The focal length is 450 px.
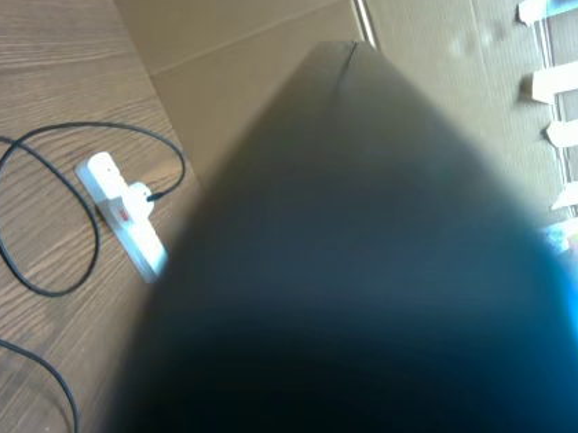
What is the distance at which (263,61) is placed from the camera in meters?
0.883

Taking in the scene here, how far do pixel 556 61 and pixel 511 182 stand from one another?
0.805 ft

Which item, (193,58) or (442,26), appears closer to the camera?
(442,26)

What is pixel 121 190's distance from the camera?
2.123ft

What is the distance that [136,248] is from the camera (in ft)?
2.196

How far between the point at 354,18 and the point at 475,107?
0.293 m

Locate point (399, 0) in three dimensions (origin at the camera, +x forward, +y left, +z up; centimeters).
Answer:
(81.2, -20.3, 39.4)

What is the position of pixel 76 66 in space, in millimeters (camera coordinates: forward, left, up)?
(690, 322, 228)

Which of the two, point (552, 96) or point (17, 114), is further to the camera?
point (552, 96)

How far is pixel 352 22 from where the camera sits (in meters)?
0.831

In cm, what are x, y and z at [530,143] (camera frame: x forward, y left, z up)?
(88.8, -49.0, 14.8)

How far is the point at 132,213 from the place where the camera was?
63.3 cm

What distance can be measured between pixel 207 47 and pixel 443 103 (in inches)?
18.87

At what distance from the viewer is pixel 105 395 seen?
53.7 centimetres

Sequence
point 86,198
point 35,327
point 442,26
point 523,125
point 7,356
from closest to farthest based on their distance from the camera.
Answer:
1. point 7,356
2. point 35,327
3. point 86,198
4. point 442,26
5. point 523,125

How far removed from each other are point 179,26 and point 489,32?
588 mm

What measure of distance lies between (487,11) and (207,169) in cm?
63.8

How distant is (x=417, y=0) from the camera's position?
31.86 inches

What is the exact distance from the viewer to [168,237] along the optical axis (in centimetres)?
79.4

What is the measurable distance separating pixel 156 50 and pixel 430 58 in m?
0.538

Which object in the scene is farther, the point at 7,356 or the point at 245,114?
the point at 245,114

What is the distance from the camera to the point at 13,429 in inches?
16.40

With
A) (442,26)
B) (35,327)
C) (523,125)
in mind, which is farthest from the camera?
(523,125)
